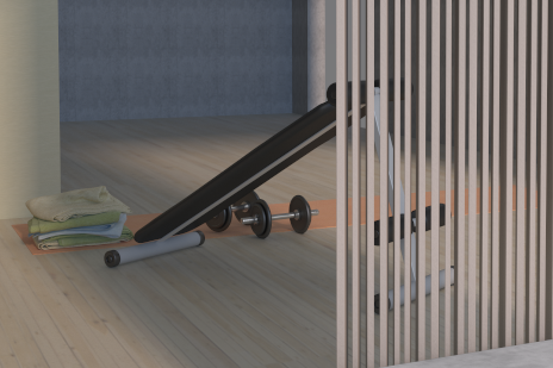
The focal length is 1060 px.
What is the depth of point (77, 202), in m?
4.529
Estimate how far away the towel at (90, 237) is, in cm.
461.3
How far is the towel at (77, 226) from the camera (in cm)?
458.8
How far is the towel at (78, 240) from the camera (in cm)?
461.3
